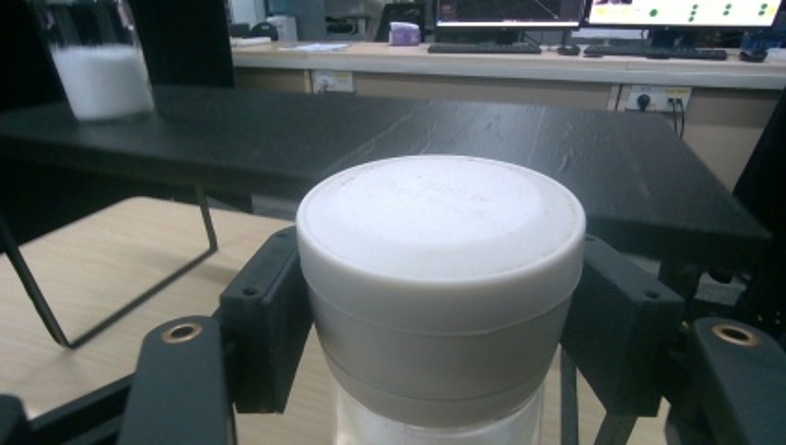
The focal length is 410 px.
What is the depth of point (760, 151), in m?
1.022
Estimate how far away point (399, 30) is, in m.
1.885
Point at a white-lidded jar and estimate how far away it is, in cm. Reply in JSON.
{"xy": [442, 279], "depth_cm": 5.9}
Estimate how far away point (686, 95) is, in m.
1.286
